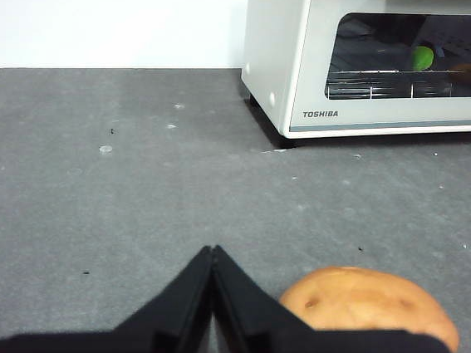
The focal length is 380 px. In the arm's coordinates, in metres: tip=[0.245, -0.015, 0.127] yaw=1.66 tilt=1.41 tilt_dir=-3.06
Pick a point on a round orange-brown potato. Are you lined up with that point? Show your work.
Round orange-brown potato: pixel (335, 298)
Where the gripper would land, going straight down: below the picture
Offset right in the picture ≈ 0.065 m
Offset up in the picture ≈ 0.047 m
Picture right, in the arm's axes = (cos(yaw), sin(yaw)) = (cos(1.66), sin(1.66)) = (-0.089, 0.996)
Picture up, in the arm's axes = (-sin(yaw), cos(yaw)) = (-0.996, -0.089)
Move = offset right · picture right + offset up · picture up = 0.065 · (-0.089, 0.996) + 0.047 · (-0.996, -0.089) = (-0.053, 0.061) m
Goal = tip + move = (0.245, -0.015) + (-0.053, 0.061) = (0.192, 0.046) m
Distance to move = √((-0.053)² + 0.061²) = 0.081 m
Lined up (within 0.02 m)? 0.081 ≥ 0.02, so no
